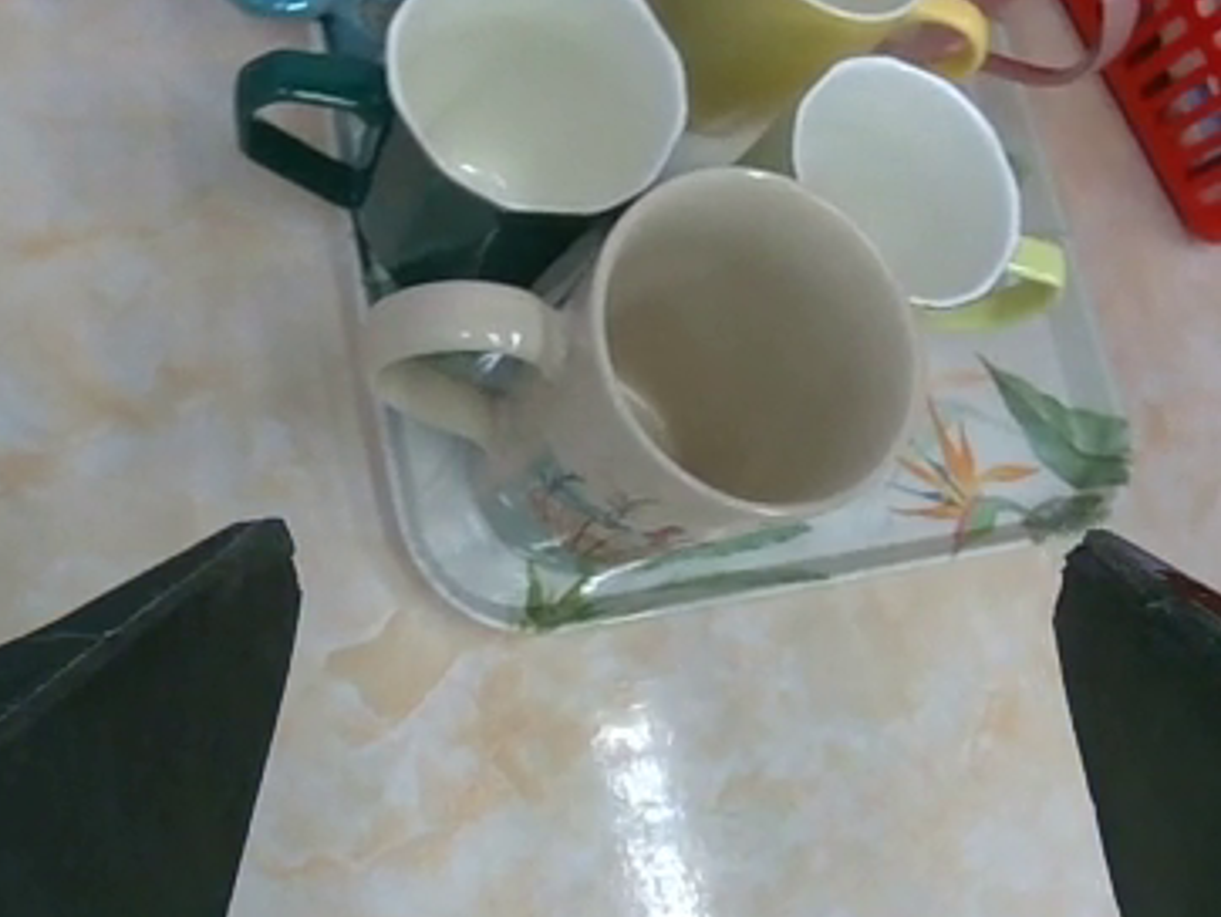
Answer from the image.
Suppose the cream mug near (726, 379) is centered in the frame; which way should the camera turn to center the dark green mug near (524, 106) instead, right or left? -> Left.
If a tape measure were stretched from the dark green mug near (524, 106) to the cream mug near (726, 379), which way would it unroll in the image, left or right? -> Right.
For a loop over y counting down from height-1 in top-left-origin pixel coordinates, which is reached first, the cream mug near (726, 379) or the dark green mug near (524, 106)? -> The cream mug.
